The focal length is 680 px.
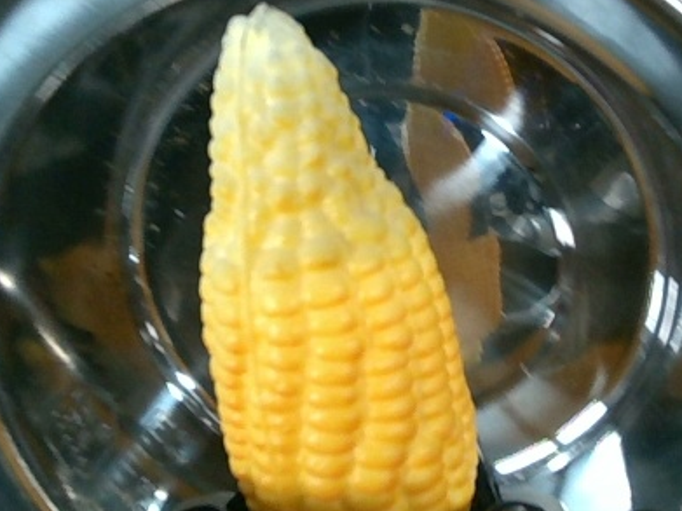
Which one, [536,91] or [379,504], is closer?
[379,504]

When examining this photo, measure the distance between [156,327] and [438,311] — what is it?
15.0 centimetres

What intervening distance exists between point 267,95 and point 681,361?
0.486 feet

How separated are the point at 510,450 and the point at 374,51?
0.150m

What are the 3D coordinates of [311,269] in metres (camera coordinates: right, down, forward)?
(-0.004, 0.002, 0.105)

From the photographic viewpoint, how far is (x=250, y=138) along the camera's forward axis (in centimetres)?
10.6

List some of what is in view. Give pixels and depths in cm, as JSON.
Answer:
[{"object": "corn", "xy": [332, 400], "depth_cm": 10.8}]

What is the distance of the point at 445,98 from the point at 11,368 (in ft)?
0.489

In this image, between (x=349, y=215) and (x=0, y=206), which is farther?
(x=0, y=206)

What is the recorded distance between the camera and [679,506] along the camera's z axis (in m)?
0.175

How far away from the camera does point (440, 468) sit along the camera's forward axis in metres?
0.113

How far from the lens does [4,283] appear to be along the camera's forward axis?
19.1 cm

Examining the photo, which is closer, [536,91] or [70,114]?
[70,114]

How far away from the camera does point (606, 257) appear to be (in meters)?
0.223

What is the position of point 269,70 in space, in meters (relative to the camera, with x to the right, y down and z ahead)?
(-0.011, -0.029, 0.106)

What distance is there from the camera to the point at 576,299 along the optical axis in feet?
0.769

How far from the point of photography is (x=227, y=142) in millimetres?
109

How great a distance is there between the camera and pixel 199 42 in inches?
6.72
